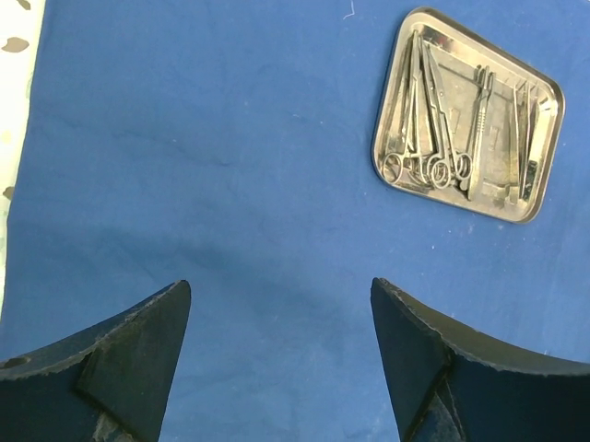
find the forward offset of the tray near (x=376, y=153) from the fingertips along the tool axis Something like 181 millimeters.
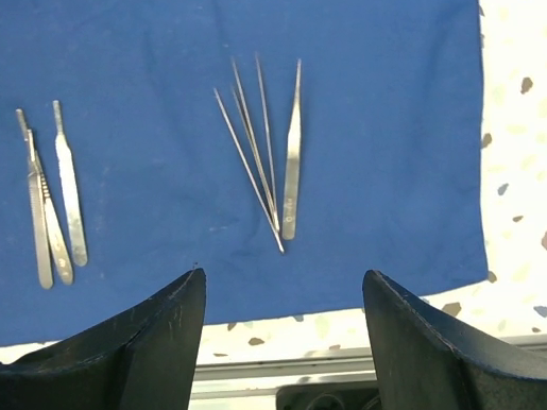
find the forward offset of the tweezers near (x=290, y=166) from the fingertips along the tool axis Something like 156 millimeters.
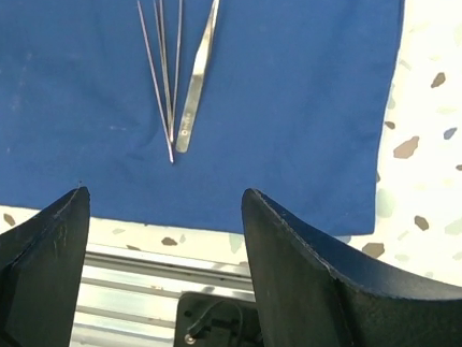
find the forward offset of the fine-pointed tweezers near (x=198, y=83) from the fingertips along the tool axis Something like 165 millimeters.
